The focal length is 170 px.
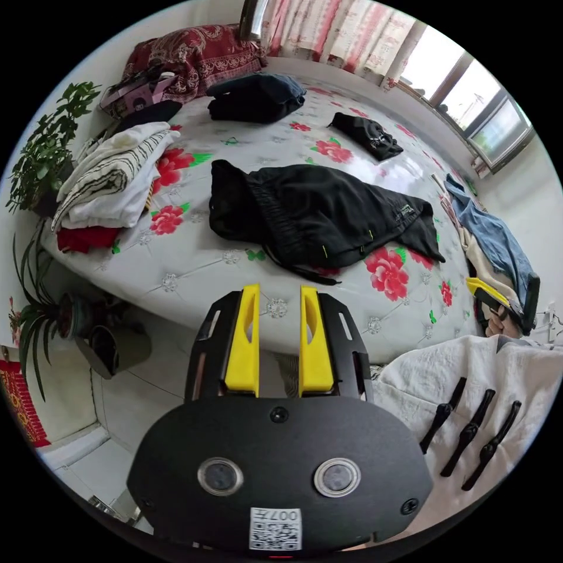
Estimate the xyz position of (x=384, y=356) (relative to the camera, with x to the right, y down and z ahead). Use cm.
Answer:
(22.9, 16.6, 30.2)

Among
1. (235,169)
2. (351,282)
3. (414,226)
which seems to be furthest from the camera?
(414,226)

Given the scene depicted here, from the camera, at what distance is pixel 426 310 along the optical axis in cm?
35.4

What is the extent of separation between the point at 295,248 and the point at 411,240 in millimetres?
385

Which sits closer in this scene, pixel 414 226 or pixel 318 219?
pixel 318 219

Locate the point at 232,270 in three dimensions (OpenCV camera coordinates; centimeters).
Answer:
(-9.2, -2.1, 30.0)

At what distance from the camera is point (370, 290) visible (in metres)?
0.338

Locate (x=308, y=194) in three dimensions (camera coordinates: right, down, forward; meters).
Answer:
(0.053, -0.174, 0.301)

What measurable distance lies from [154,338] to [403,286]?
4.864 feet

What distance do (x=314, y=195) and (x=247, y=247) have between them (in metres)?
0.171

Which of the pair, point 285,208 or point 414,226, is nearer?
point 285,208

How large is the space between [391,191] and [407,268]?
0.833 feet

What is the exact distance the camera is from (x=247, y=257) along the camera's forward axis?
0.313 m

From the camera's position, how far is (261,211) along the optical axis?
28.8 centimetres

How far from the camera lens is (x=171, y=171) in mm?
348

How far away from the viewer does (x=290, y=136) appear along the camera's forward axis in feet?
1.515

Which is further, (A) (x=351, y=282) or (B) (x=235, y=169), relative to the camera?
(A) (x=351, y=282)

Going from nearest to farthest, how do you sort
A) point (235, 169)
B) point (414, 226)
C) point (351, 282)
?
point (235, 169) < point (351, 282) < point (414, 226)

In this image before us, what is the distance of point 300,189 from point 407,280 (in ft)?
1.172

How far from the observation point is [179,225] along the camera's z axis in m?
0.311

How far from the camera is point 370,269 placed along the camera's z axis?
0.356 metres

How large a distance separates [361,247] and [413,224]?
275 millimetres

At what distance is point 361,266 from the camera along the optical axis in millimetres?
353
